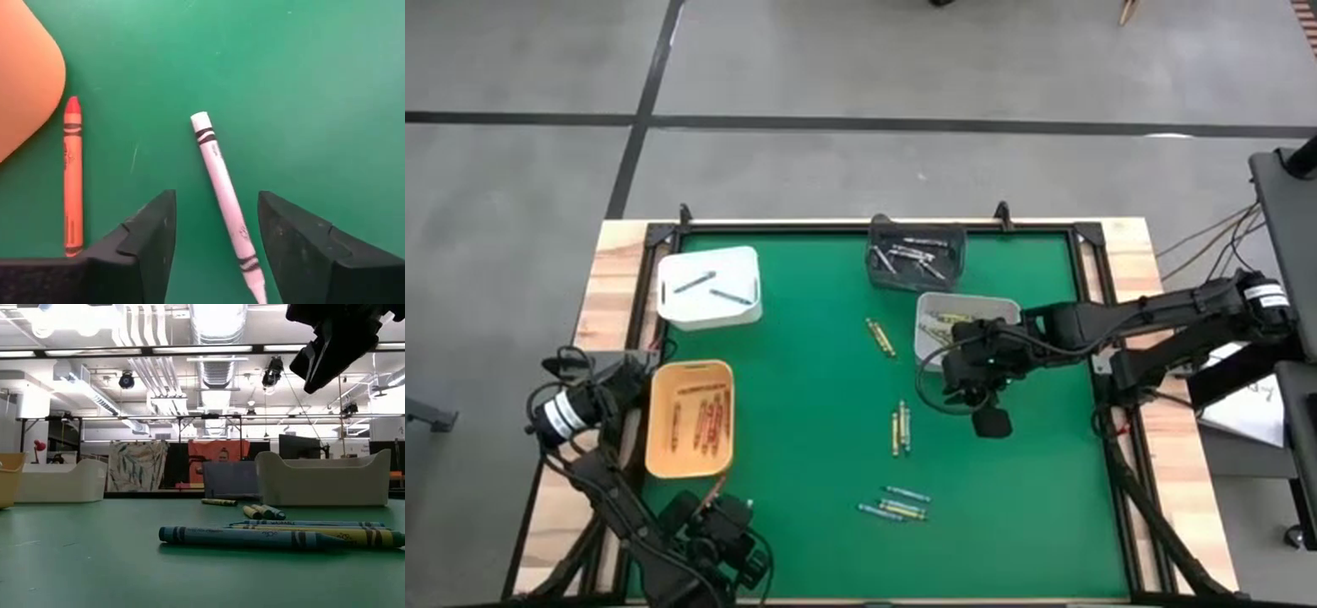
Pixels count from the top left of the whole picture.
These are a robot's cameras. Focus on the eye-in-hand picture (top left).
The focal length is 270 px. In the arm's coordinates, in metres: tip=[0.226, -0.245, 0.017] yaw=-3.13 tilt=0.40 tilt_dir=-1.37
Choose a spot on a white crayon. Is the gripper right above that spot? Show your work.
White crayon: pixel (225, 196)
Spot straight below the gripper: (218, 197)
Error right in the picture ≈ 0.003 m
Error up in the picture ≈ 0.000 m
Picture right, in the arm's axes = (cos(yaw), sin(yaw)) = (cos(-3.13), sin(-3.13)) = (-1.000, -0.012)
Picture up, in the arm's axes = (-sin(yaw), cos(yaw)) = (0.012, -1.000)
Move = error right × picture right + error up × picture up = 0.003 × (-1.000, -0.012) + 0.000 × (0.012, -1.000) = (-0.003, 0.000) m
New position = tip + move = (0.226, -0.245) + (-0.003, 0.000) = (0.223, -0.245) m
Distance to move = √((-0.003)² + 0.000²) = 0.003 m
Lined up (within 0.02 m)? 0.003 < 0.02, so yes
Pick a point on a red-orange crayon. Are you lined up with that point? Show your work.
Red-orange crayon: pixel (72, 172)
Spot straight below the gripper: (218, 197)
Error right in the picture ≈ -0.073 m
Error up in the picture ≈ 0.011 m
Picture right, in the arm's axes = (cos(yaw), sin(yaw)) = (cos(-3.13), sin(-3.13)) = (-1.000, -0.012)
Picture up, in the arm's axes = (-sin(yaw), cos(yaw)) = (0.012, -1.000)
Move = error right × picture right + error up × picture up = -0.073 × (-1.000, -0.012) + 0.011 × (0.012, -1.000) = (0.073, -0.010) m
New position = tip + move = (0.226, -0.245) + (0.073, -0.010) = (0.299, -0.255) m
Distance to move = √(0.073² + (-0.010)²) = 0.074 m
Lined up (within 0.02 m)? 0.074 ≥ 0.02, so no
